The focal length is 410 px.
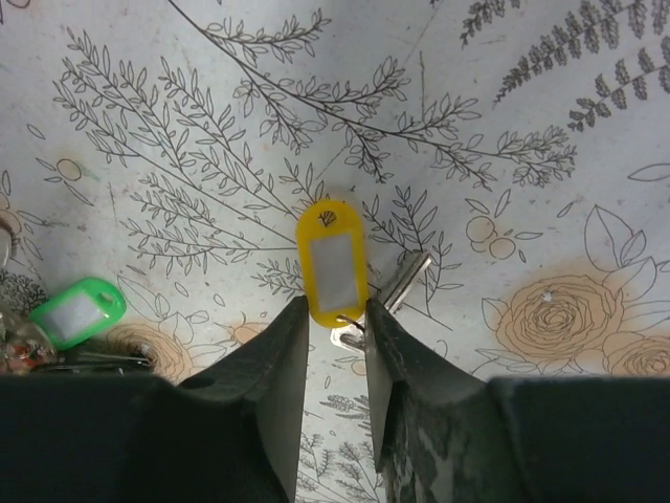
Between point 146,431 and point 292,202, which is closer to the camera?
point 146,431

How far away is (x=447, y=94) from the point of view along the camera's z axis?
0.366ft

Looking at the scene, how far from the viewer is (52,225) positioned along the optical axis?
6.01 inches

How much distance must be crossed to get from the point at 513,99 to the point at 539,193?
30 mm

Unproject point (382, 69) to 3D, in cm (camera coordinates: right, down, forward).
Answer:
(1.2, -5.0, 11.0)

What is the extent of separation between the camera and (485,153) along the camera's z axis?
0.119 metres

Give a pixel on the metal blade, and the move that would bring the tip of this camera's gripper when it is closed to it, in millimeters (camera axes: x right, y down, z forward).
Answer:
(405, 281), offset (24, -10, -5)

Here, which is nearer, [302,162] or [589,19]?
[589,19]

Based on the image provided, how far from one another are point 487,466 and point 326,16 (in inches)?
4.27

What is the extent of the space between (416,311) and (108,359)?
13.6 cm

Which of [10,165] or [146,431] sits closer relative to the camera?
[146,431]

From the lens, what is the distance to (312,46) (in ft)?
0.359

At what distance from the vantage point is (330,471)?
21.5cm

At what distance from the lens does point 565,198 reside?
0.122m

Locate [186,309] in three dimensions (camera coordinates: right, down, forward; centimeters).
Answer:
(-6.2, 2.2, 16.6)

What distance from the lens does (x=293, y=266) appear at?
14.8 cm

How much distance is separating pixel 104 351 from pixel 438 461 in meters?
0.184

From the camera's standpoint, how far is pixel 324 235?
0.134 m

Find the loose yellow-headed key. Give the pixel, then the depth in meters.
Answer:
(331,262), 0.139 meters
